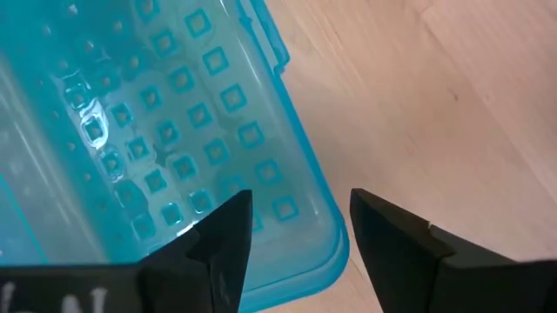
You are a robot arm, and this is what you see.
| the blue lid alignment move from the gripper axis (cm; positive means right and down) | -7, -2 |
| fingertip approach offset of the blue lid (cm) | 4 |
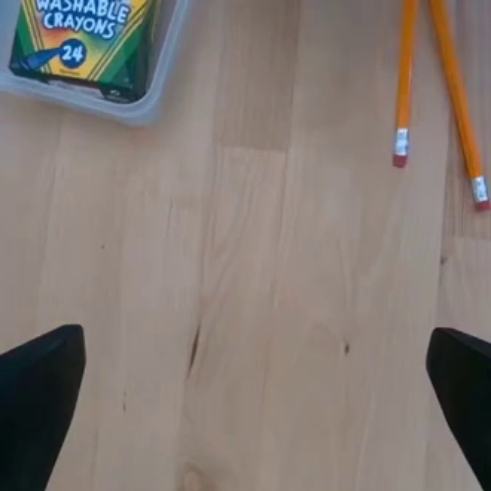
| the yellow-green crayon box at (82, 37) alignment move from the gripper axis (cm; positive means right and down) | -8, -9 |
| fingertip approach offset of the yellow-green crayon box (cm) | 19 |
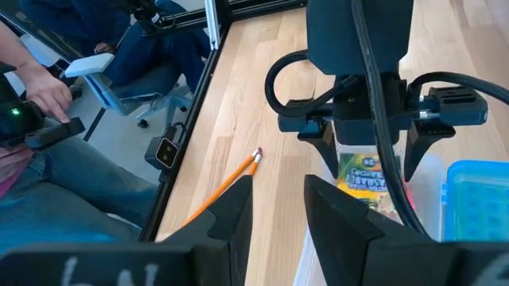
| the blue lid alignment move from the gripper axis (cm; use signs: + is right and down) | 25, 10 |
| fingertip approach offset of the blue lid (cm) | 16 |
